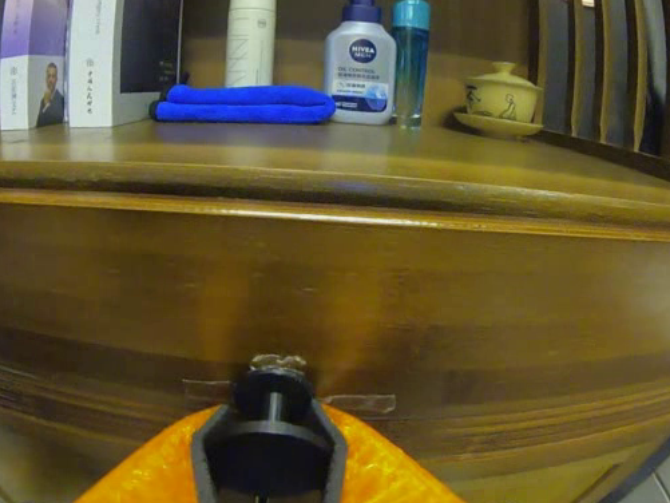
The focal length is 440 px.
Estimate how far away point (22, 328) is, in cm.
14.3
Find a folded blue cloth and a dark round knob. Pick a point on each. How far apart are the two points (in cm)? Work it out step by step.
Folded blue cloth: at (242, 103), depth ≈ 30.6 cm
Dark round knob: at (270, 436), depth ≈ 10.2 cm
Difference in the image plane ≈ 17.4 cm
Depth difference = 30.6 − 10.2 = 20.4 cm
Distance = √(difference in the image plane² + depth difference²) = √(17.4² + 20.4²) = 26.8 cm
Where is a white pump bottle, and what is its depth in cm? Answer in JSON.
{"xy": [252, 22], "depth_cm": 33.5}
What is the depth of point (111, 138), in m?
0.20
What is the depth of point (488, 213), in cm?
12.1
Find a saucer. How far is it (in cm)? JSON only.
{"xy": [499, 126], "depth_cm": 33.7}
